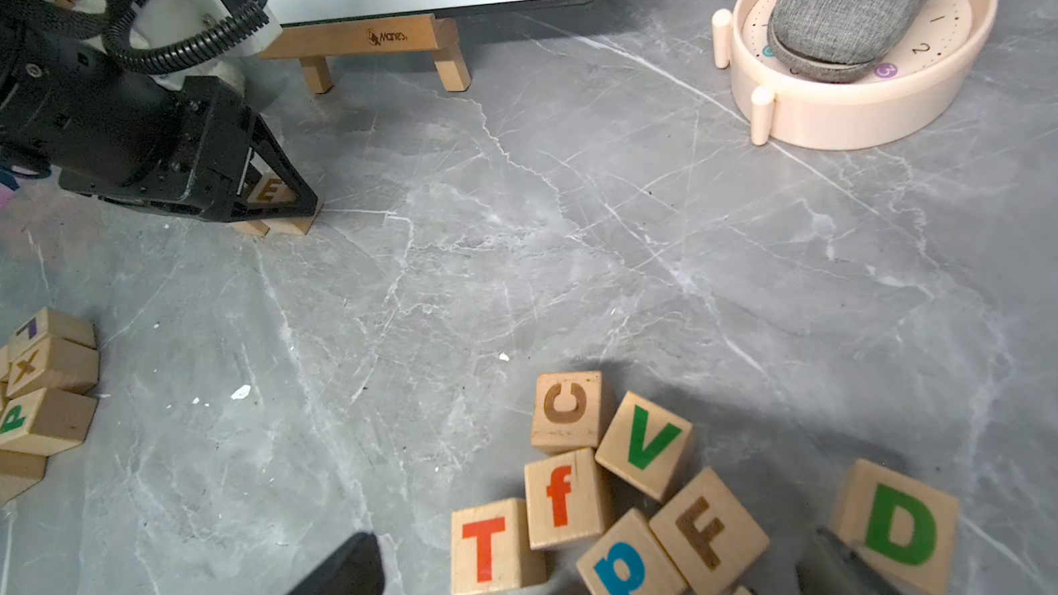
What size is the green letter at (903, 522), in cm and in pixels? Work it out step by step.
Real size ≈ 2.0 cm
Edge pixels: (889, 557), (914, 496)
Size in pixels = √((914 − 889)² + (557 − 496)²) = 66 px
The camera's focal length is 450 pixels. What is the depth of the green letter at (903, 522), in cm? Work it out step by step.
Distance = focal length × real size ÷ size in pixels = 450 × 2.0 ÷ 66 = 13.6 cm
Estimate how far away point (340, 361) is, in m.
0.274
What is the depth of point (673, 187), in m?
0.265
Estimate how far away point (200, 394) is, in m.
0.293
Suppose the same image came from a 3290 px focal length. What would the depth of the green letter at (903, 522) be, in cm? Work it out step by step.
Distance = focal length × real size ÷ size in pixels = 3290 × 2.0 ÷ 66 = 99.7 cm
